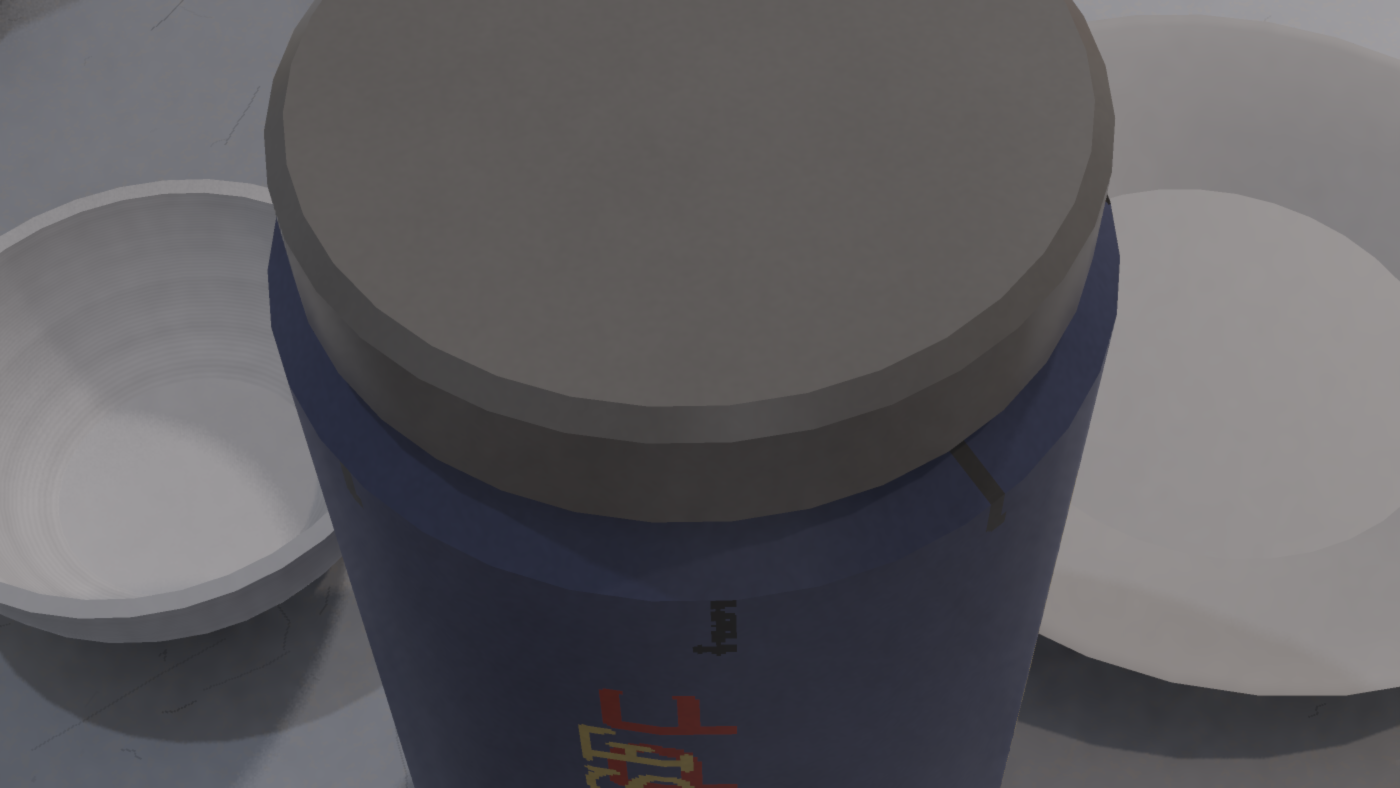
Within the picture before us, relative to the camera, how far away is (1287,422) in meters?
0.319

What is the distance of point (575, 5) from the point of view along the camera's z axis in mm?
173

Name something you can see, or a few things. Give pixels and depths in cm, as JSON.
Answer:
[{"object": "bowl", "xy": [150, 419], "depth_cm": 32.4}]

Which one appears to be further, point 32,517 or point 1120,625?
point 32,517

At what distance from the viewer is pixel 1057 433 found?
16.9cm

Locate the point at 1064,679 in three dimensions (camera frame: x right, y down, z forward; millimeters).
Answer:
(55, 43, 296)

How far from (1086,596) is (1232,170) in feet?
0.330

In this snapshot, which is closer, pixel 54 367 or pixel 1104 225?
pixel 1104 225

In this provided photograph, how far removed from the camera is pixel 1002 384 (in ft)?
0.520

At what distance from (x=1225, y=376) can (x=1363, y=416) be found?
0.023 meters

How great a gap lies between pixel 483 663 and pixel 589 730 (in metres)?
0.012

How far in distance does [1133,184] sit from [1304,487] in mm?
68

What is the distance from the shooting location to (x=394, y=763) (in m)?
0.290

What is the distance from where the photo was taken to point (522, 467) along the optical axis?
154 mm

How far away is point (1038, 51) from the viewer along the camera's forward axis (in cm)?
16.9

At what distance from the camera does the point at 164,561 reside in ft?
1.007

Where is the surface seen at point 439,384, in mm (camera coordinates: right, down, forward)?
(-20, -1, 151)

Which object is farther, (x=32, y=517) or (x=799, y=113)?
(x=32, y=517)
